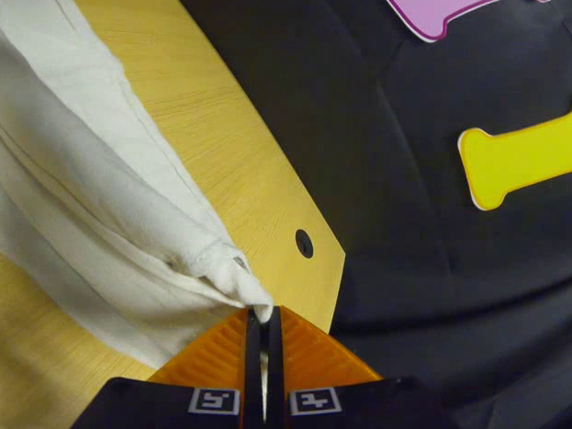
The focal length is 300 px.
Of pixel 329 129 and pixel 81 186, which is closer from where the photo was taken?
pixel 81 186

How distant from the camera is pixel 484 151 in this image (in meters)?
0.390

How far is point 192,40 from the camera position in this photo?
17.60 inches

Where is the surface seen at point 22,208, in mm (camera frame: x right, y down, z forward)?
(-170, 2, 136)

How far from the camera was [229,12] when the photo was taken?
0.438 meters

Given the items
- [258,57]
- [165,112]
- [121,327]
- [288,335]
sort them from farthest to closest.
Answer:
[258,57] → [165,112] → [121,327] → [288,335]

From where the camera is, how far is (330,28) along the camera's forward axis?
1.272 feet

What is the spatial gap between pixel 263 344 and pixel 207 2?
650 millimetres

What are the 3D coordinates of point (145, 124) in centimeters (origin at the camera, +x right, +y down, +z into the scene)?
(-15.4, -11.0, 28.3)

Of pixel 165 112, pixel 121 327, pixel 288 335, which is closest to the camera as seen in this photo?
pixel 288 335

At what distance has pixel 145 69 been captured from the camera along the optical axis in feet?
1.023

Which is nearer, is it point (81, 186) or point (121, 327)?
point (81, 186)

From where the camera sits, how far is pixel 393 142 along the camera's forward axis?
1.522 ft

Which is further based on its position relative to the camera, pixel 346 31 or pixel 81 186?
pixel 346 31

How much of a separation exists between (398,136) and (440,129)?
2.88 inches

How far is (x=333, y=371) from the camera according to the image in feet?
0.285

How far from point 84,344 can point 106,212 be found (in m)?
0.121

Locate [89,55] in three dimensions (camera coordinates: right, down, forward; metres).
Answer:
(-0.217, -0.195, 0.228)

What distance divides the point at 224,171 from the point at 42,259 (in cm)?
27.3

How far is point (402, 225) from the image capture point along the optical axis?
1.803ft

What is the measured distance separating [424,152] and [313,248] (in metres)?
0.272

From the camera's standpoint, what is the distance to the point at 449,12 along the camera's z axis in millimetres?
289

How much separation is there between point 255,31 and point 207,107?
21.1 centimetres
